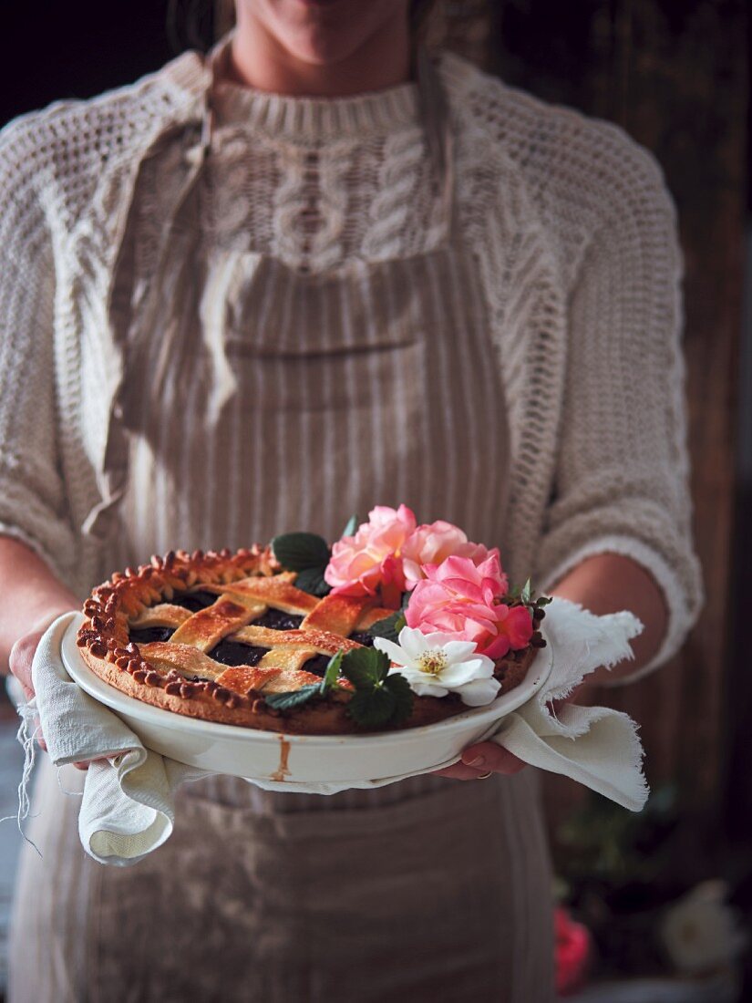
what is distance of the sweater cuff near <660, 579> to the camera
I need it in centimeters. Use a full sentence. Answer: Measured from the camera, the sweater cuff near <660, 579> is 113.2 centimeters away.
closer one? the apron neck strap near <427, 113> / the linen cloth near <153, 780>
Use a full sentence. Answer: Depth-wise, of the apron neck strap near <427, 113> and the linen cloth near <153, 780>, the nearer is the linen cloth.
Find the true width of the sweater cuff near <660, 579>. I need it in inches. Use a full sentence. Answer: The span of the sweater cuff near <660, 579> from edge to edge is 3.8 inches.
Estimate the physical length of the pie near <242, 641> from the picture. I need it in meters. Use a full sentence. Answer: Lengthwise, the pie near <242, 641> comes in at around 0.245 meters.
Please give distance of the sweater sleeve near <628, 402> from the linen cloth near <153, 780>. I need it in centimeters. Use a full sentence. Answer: Measured in 3D, the distance from the sweater sleeve near <628, 402> to the linen cloth near <153, 780> is 48.4 centimeters.
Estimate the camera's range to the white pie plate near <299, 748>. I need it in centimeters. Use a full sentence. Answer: From the lens, the white pie plate near <299, 748> is about 83.8 centimeters away.
